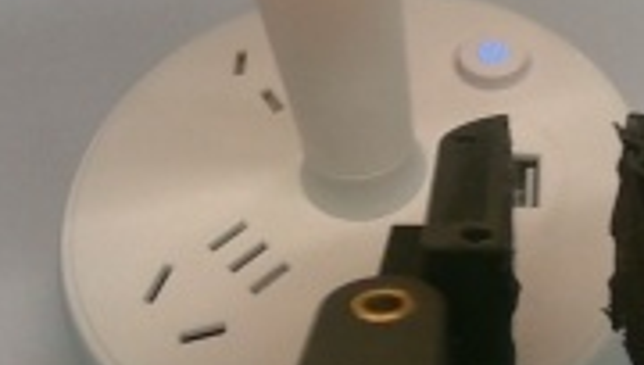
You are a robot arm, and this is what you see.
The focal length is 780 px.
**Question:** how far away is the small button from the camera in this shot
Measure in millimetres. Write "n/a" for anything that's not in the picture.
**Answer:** about 166 mm

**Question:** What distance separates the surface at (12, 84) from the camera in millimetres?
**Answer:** about 230 mm

